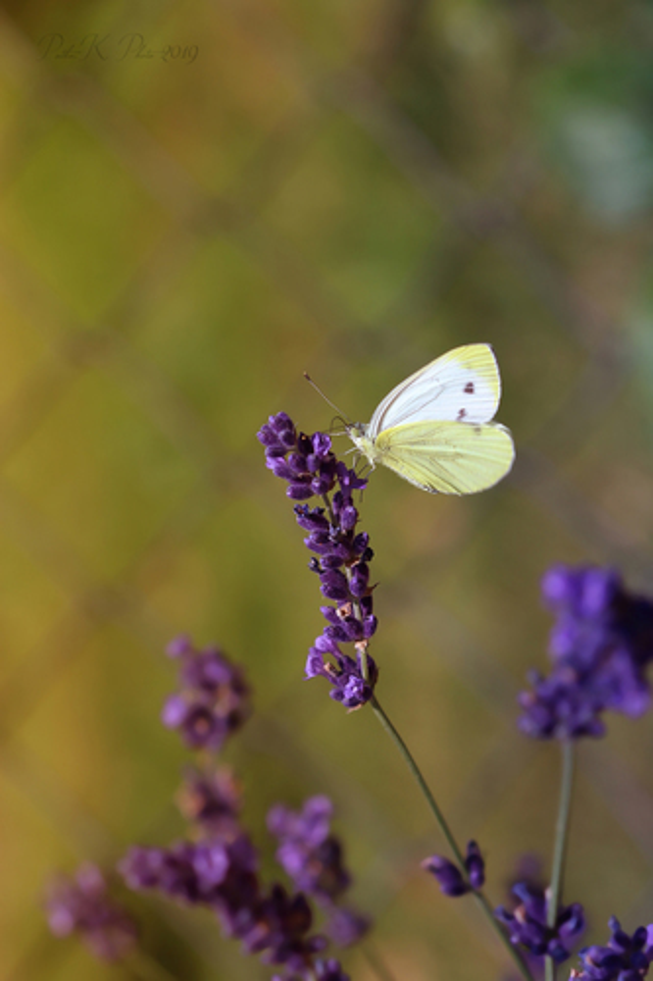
> I wonder if the surface at column 436, row 397 is further away from the camera than the surface at column 353, row 632. (Y/N)
Y.
> I wonder if the purple flower bud at column 89, row 913 is further away from the camera than the surface at column 569, row 630. (Y/N)
Y.
> What's the distance between the white butterfly at column 442, row 426 and the purple flower bud at column 89, row 913 (millimeters)? Answer in a sentence.
The white butterfly at column 442, row 426 and the purple flower bud at column 89, row 913 are 115 millimetres apart.
> How far apart, point to point, are the surface at column 436, row 397 and the surface at column 206, row 724 (millimeters)? Answer in a sentence.
The straight-line distance between the surface at column 436, row 397 and the surface at column 206, row 724 is 69 millimetres.
> What distance is there between the surface at column 569, row 630 and the surface at column 353, row 632 (millimeters)? Answer in a sentence.
From the surface at column 569, row 630 to the surface at column 353, row 632 it is 29 millimetres.
> Estimate the camera's range to the white butterfly. (in millimeters) Answer in a sentence.
The white butterfly sits 251 millimetres from the camera.
